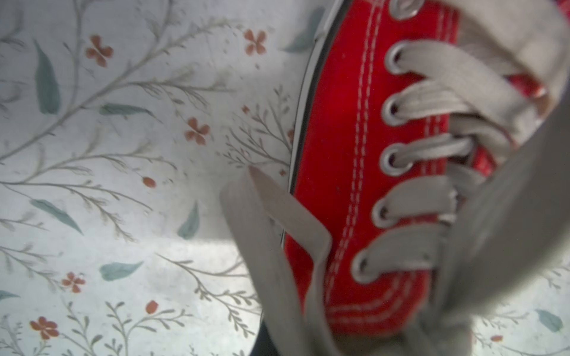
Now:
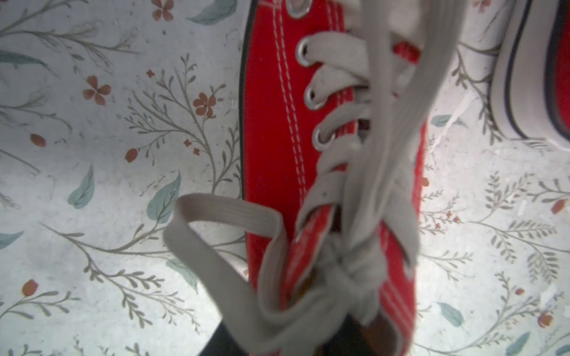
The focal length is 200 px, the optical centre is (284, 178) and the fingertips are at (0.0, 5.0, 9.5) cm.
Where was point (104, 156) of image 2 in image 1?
[206, 191]
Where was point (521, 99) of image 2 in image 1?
out of view
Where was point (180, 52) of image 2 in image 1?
[273, 85]
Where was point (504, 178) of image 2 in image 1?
out of view
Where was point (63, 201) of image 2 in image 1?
[173, 234]
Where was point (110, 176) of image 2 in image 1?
[213, 208]
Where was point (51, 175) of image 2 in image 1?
[162, 212]
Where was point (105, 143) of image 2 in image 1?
[207, 179]
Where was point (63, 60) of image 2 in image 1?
[166, 106]
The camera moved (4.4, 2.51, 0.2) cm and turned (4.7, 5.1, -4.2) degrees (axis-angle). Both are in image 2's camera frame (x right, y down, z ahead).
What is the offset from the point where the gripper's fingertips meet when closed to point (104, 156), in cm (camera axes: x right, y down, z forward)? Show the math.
Same point in image 1: (206, 191)
Lens distortion: small
Corrected for the turn = (206, 191) rotated by (-4.7, -5.1, 4.2) degrees = (183, 202)
Parallax in x = 183 − 104 = 79 px
Pixels from centre = 183 − 284 = -101 px
Depth = (focal length × move right − pixels from centre × move ahead) / parallax = (200 × 4.4 − (-101) × 0.2) / 79 = (880 − (-20.2)) / 79 = 900.2 / 79 = 11.4 cm
Right of the camera = (x − centre x) × depth / focal length = (104 − 284) × 11.4 / 200 = -10.3 cm
Down from the camera = (y − centre y) × depth / focal length = (156 − 178) × 11.4 / 200 = -1.3 cm
From the fingertips = (right, down, depth) − fingertips = (-10.3, -1.3, 11.4) − (0.0, 5.0, 9.5) = (-10.3, -6.3, 1.9) cm
Between the fingers? no
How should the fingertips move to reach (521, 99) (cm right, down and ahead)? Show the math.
Same point in image 1: out of view, so can't triangulate
Depth by eye ≈ 10.5 cm
Right of the camera ≈ 12.5 cm
Down from the camera ≈ -3.9 cm
From the fingertips = (right, down, depth) − fingertips = (12.5, -3.9, 10.5) − (0.0, 5.0, 9.5) = (12.5, -8.9, 1.0) cm
Between the fingers? no
